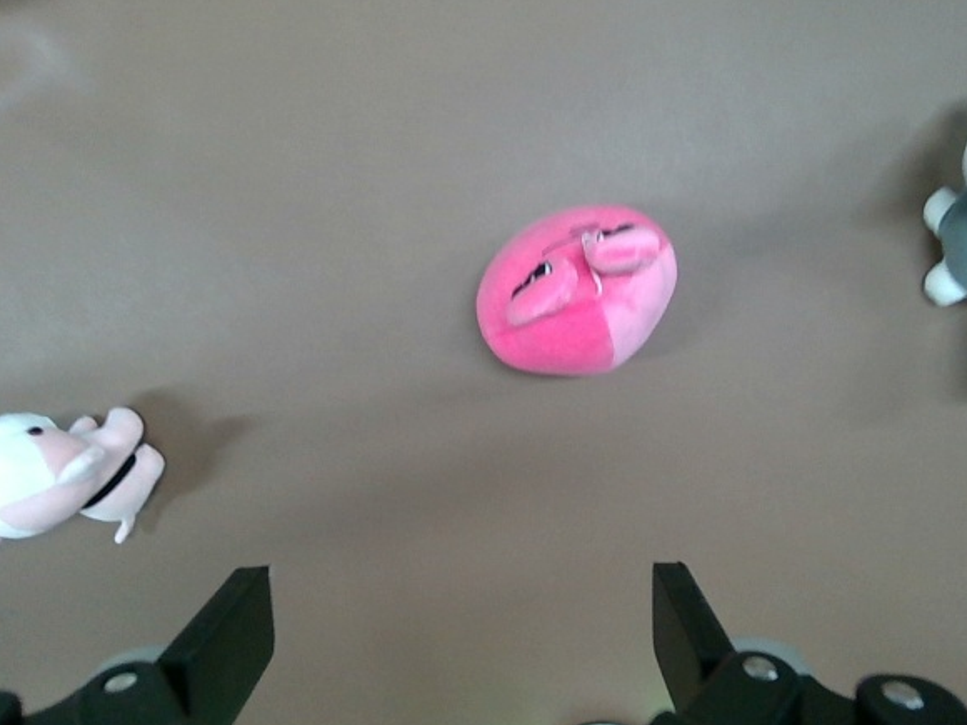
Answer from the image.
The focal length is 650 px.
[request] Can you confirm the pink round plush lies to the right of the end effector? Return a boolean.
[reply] True
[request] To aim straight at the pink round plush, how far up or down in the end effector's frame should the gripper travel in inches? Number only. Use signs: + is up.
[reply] 2.2
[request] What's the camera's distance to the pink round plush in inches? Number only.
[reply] 20.5
